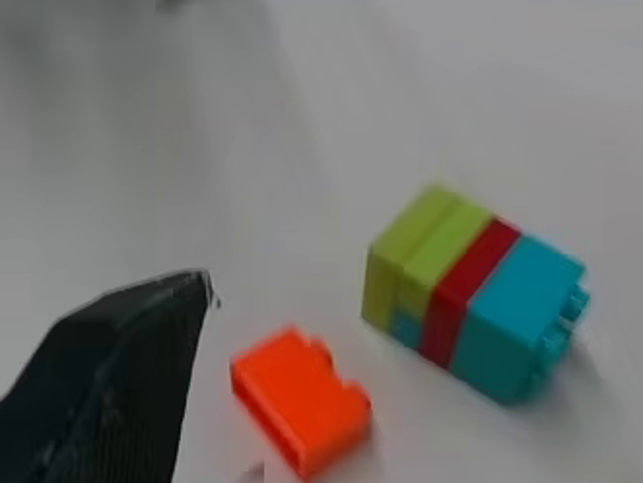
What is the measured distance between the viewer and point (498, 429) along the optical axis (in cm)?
19.2

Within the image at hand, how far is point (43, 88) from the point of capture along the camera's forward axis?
26.8cm

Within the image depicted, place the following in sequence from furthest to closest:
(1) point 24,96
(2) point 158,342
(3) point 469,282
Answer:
(1) point 24,96
(3) point 469,282
(2) point 158,342

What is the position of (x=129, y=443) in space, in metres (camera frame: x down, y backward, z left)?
(0.020, -0.077, 0.018)

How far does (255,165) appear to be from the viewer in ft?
0.814

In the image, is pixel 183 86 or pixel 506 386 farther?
pixel 183 86

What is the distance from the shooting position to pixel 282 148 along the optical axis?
0.254m

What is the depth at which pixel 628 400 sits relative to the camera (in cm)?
19.6

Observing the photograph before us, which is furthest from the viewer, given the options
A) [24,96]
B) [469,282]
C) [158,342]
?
[24,96]

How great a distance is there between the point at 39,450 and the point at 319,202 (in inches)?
7.07

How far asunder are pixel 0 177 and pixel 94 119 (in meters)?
0.036

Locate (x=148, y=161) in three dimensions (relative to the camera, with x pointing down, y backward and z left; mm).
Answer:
(-25, -248, 54)

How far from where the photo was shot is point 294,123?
26.2 cm

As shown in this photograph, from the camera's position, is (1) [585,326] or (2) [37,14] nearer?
(1) [585,326]

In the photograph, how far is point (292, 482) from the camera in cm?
18.2

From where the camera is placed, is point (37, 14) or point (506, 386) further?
point (37, 14)

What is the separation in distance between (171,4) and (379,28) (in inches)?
3.20

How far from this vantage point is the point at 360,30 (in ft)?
0.977

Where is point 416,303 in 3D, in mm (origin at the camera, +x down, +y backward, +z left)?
(16, -192, -24)

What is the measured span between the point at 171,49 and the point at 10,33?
58mm

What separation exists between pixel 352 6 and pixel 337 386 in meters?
0.180

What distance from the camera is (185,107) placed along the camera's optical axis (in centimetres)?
26.5

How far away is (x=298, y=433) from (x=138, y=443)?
0.100 m
